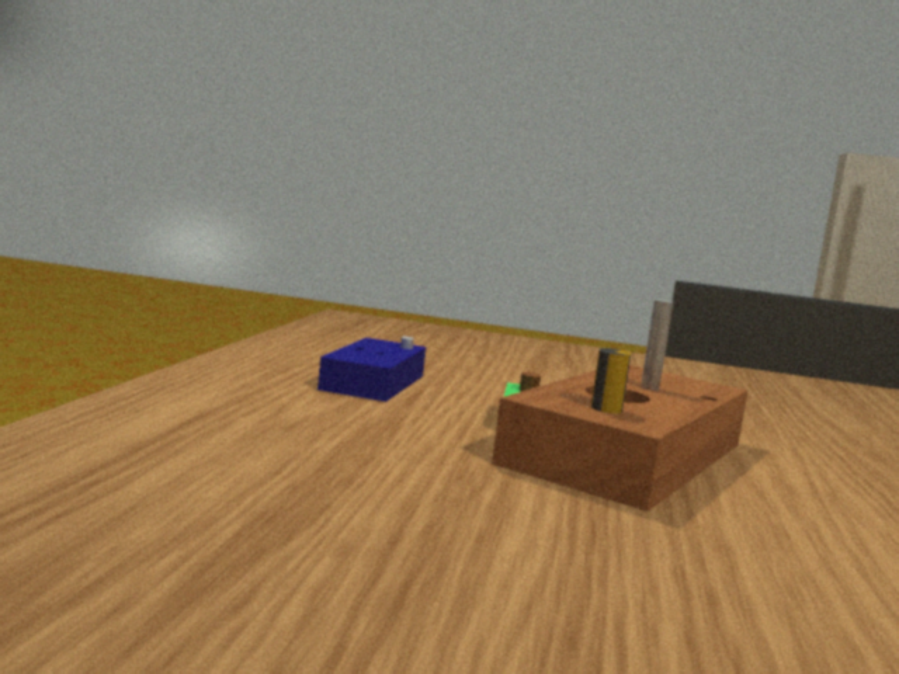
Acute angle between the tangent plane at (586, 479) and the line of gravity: 0 degrees
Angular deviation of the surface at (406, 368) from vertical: 1 degree
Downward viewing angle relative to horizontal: 10 degrees
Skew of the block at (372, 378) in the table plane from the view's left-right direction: 76 degrees
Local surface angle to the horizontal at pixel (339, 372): 90 degrees
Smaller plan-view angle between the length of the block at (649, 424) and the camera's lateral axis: 57 degrees
